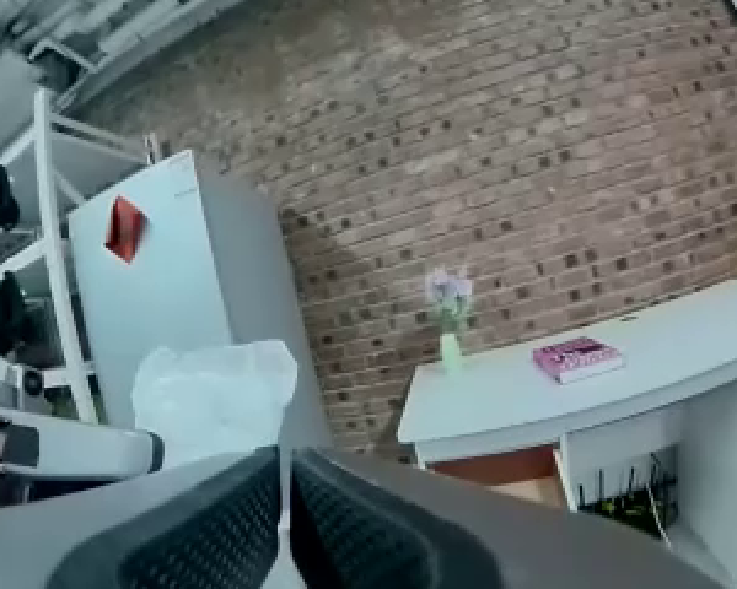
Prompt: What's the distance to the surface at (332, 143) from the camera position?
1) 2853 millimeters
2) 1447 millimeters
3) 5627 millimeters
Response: 2

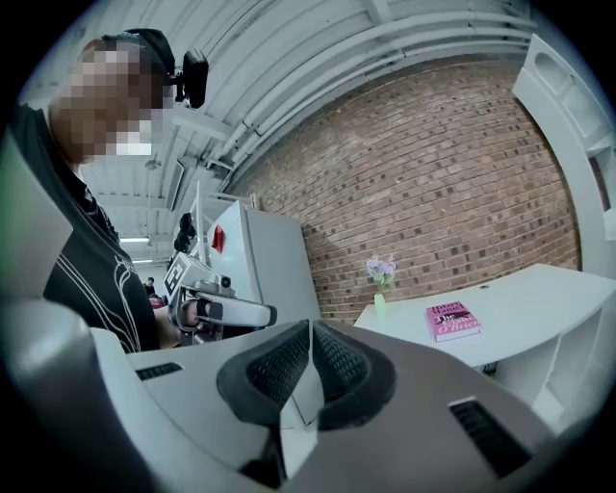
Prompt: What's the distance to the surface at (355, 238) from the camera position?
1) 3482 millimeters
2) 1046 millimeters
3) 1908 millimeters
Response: 2

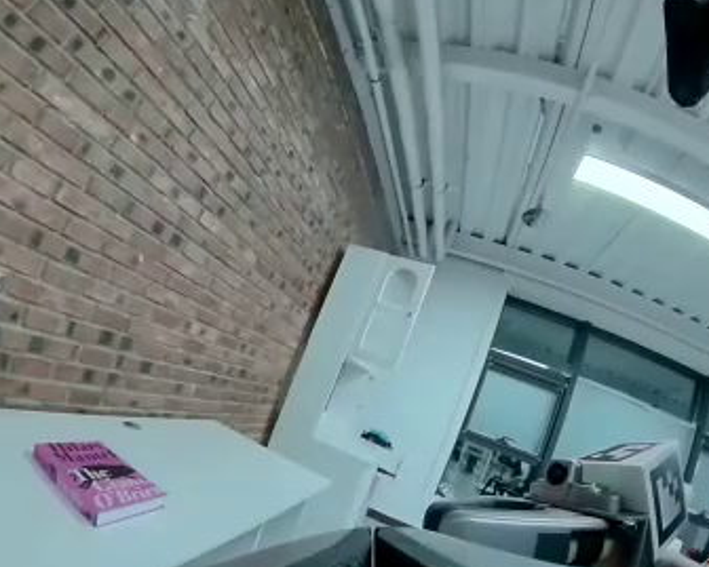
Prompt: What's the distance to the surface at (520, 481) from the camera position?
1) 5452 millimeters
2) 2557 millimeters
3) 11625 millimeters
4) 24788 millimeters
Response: 2

